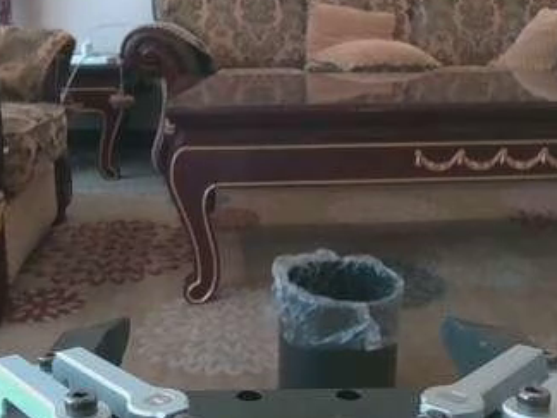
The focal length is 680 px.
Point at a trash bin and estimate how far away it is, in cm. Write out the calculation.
Pixel: (339, 305)
Opposite edges: (279, 319), (397, 319)
Size in pixels = 397 - 279 = 118 px
Physical size ≈ 20.2 cm
Depth = focal length * physical size / size in pixels = 680 * 20.2 / 118 = 116.4 cm
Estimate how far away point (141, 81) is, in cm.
298.0
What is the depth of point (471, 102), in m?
1.67
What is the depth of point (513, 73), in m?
2.35
